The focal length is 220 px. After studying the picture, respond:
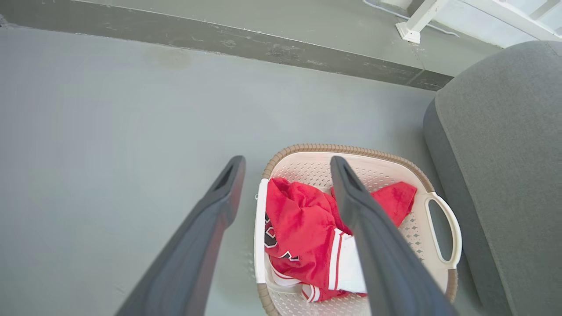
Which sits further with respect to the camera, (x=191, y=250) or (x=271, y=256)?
(x=271, y=256)

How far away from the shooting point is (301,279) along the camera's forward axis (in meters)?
0.311

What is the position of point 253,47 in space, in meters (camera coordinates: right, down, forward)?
(-0.063, -0.246, 0.502)

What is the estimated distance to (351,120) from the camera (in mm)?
547

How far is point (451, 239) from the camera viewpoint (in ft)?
1.523

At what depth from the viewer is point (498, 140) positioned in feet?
1.223

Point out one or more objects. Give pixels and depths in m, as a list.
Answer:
- grey upholstered seat (505,153): 0.361 m
- white furniture leg (417,22): 0.629 m
- basket (351,149): 0.330 m

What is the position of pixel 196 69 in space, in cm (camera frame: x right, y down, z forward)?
(-18.7, -18.2, 47.2)

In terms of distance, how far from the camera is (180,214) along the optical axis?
1.159ft

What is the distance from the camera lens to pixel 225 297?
0.325 meters

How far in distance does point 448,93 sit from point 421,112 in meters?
0.180

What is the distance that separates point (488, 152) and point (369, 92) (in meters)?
0.316

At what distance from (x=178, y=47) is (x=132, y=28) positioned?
0.091m

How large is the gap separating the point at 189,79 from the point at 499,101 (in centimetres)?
61.1

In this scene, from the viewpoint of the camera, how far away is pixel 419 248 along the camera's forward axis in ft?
1.112

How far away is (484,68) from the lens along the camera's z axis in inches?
16.17

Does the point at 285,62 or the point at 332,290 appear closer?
the point at 332,290
